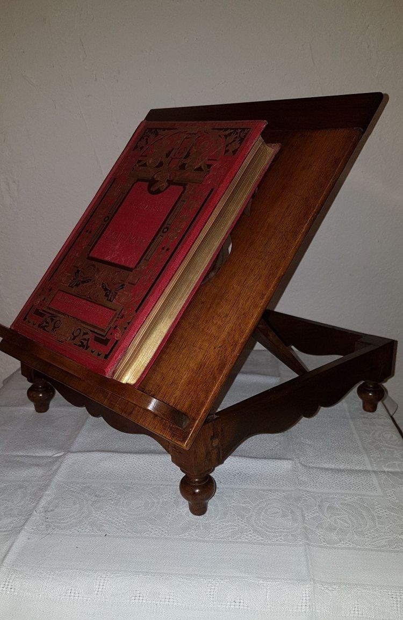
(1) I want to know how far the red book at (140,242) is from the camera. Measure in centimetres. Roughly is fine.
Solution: The camera is 71 cm from the red book at (140,242).
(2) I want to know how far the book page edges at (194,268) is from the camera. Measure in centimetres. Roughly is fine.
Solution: The camera is 67 cm from the book page edges at (194,268).
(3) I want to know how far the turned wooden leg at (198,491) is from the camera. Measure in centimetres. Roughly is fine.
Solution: The camera is 68 cm from the turned wooden leg at (198,491).
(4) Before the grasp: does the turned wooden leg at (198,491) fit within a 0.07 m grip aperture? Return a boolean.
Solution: true
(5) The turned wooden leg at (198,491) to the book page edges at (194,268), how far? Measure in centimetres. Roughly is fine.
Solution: That's roughly 19 cm.
